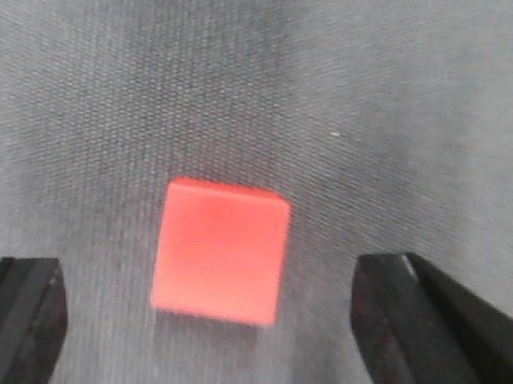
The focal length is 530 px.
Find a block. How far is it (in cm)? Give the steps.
Pixel: (221, 250)
Edge pixels: (158, 242), (283, 260)
Span in pixels = sqrt((283 - 158)^2 + (260 - 242)^2) = 126 px
Real span ≈ 3.5 cm
Distance = focal length * real span / span in pixels = 530 * 3.5 / 126 = 14.7 cm
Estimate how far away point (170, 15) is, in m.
0.181
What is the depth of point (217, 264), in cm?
14.8
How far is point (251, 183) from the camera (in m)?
0.181
